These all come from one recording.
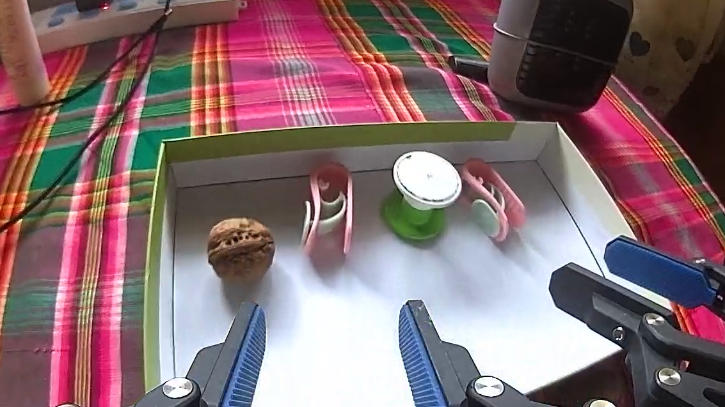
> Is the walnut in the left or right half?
left
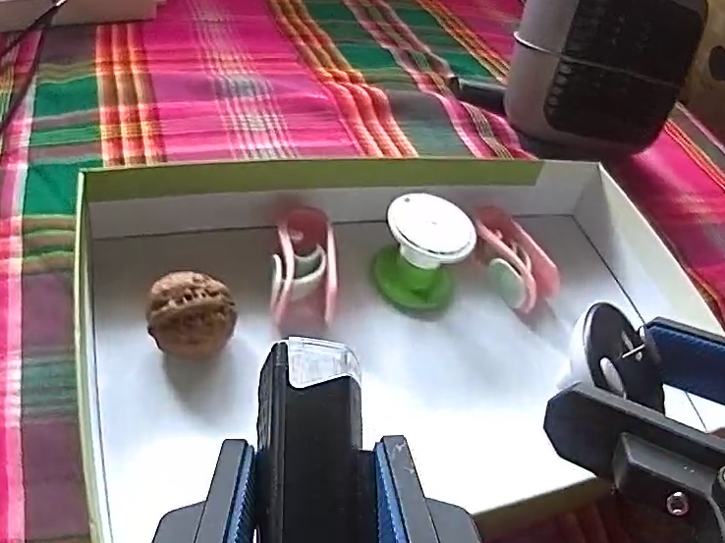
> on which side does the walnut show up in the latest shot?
left
